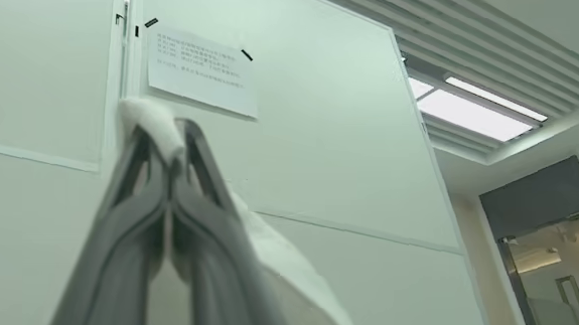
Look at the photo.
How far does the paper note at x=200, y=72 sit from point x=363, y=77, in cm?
About 62.4 centimeters apart.

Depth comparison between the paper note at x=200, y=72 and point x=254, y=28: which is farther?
Point x=254, y=28, it's more distant.

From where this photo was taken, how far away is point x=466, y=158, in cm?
Maybe 444.6 centimeters.

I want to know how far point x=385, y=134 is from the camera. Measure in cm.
Somewhere near 152.6 centimeters.

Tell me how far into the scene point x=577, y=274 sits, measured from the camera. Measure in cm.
Estimated at 452.8 centimeters.

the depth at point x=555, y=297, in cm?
The depth is 471.8 centimeters.

